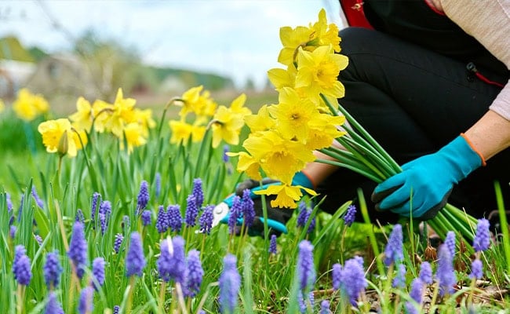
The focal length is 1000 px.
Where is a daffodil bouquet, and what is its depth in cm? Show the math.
Location: (318, 125)
Edge pixels: (273, 68), (442, 235)
Apparent size = sqrt((442 - 273)^2 + (235 - 68)^2) = 238 px
Physical size ≈ 33.1 cm
Distance = focal length * physical size / apparent size = 1000 * 33.1 / 238 = 139.1 cm
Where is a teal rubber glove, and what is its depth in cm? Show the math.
Location: (427, 180)
Edge pixels: (377, 209), (475, 151)
Apparent size = sqrt((475 - 377)^2 + (209 - 151)^2) = 114 px
Physical size ≈ 17.4 cm
Distance = focal length * physical size / apparent size = 1000 * 17.4 / 114 = 152.6 cm
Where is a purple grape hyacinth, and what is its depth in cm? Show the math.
Location: (78, 249)
Edge pixels: (77, 221), (79, 278)
Apparent size = sqrt((79 - 77)^2 + (278 - 221)^2) = 57 px
Physical size ≈ 6.4 cm
Distance = focal length * physical size / apparent size = 1000 * 6.4 / 57 = 112.3 cm
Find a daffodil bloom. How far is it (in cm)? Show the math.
Location: (278, 155)
Edge pixels: (245, 140), (304, 166)
Apparent size = sqrt((304 - 245)^2 + (166 - 140)^2) = 64 px
Physical size ≈ 8.9 cm
Distance = focal length * physical size / apparent size = 1000 * 8.9 / 64 = 139.1 cm
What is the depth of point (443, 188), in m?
1.514
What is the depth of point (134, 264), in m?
1.135
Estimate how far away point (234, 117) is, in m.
1.862
